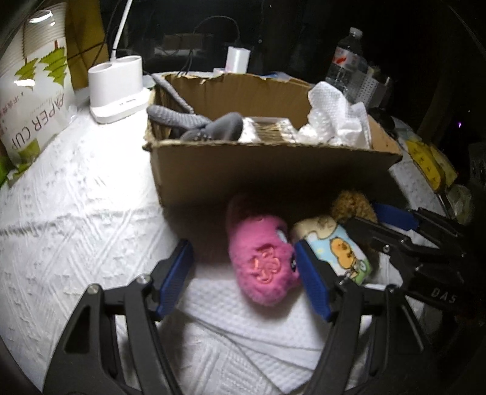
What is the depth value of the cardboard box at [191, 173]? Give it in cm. Roughly 10.6cm.
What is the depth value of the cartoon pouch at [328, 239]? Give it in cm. Roughly 11.8cm.
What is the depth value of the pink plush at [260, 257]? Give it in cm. Roughly 9.6cm.
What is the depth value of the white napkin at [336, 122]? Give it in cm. Roughly 19.8cm.
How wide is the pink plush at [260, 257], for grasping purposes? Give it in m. Roughly 0.037m.
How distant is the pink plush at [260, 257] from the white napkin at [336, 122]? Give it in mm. Roughly 195mm.
